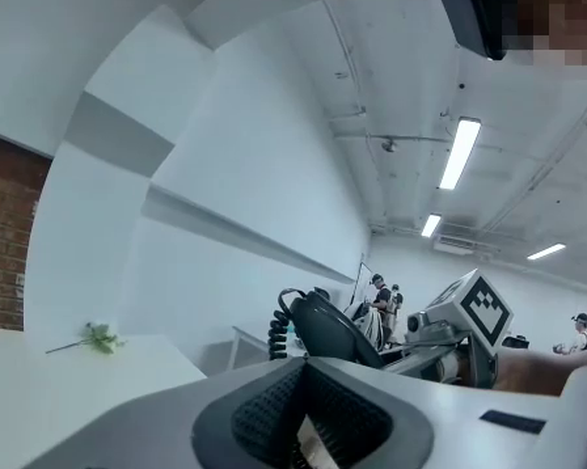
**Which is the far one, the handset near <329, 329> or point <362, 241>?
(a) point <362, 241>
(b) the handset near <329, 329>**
a

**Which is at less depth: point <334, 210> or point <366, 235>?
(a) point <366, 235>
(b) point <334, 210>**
b

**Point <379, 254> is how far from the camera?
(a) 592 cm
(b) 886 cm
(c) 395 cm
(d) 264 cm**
c

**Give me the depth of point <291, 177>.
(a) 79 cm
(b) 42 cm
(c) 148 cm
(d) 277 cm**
c

